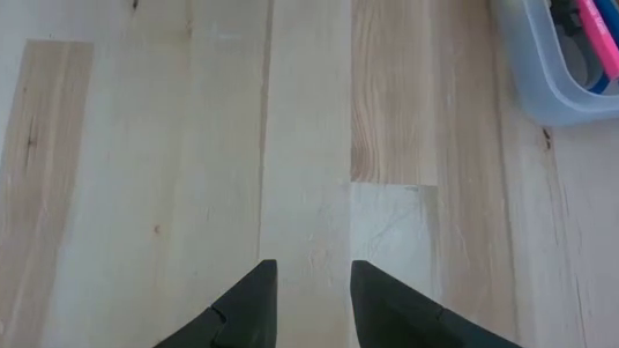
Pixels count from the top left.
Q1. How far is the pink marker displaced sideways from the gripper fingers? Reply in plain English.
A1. Approximately 13.8 centimeters to the right.

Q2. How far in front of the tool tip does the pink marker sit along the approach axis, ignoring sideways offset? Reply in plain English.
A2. 9.9 centimeters more.

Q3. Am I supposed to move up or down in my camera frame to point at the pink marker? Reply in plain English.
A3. The gripper should go up.

